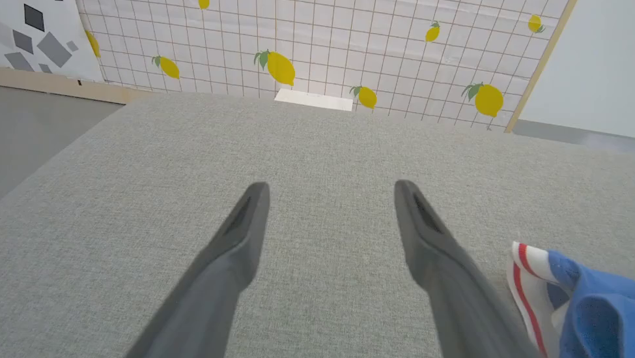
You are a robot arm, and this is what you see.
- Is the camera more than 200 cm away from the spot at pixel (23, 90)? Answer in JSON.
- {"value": false}
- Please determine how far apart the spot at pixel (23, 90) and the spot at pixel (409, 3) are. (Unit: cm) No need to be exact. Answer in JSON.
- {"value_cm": 135}
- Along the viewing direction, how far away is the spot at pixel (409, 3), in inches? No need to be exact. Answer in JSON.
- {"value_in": 30}
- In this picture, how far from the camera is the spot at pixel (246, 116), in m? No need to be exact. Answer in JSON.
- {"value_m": 0.39}
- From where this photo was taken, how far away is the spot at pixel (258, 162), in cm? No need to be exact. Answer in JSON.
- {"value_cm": 31}
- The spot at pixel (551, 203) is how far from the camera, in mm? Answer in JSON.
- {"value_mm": 295}
